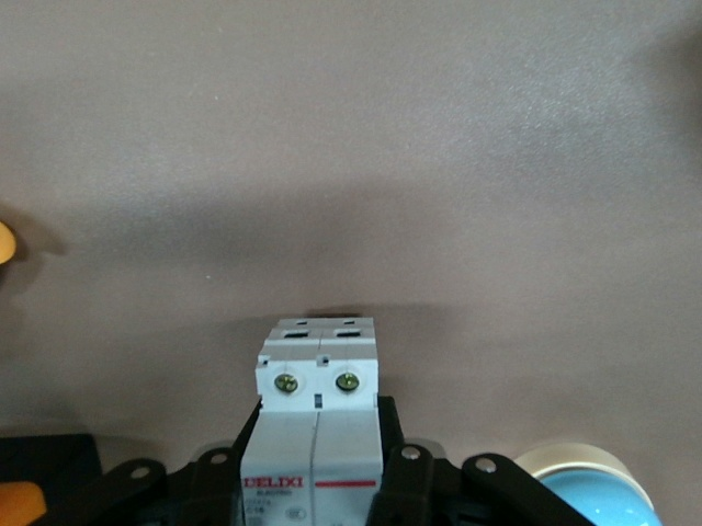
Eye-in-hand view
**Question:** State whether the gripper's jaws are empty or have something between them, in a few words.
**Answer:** Something is between them.

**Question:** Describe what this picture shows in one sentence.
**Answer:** A white circuit breaker with red lettering sits between black gripper jaws over a plain grey-brown surface, with a round light-blue and cream object and some orange items partly in view at the edges.

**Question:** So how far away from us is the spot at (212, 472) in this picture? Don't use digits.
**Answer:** four inches

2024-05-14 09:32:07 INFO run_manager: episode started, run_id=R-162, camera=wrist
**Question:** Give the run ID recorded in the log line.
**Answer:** The run ID is R-162.

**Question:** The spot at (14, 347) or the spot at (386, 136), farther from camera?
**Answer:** the spot at (14, 347)

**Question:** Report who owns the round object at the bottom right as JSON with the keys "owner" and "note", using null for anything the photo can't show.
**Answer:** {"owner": null, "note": "The photo can't show who owns it."}

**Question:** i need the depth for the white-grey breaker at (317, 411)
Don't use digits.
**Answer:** five inches

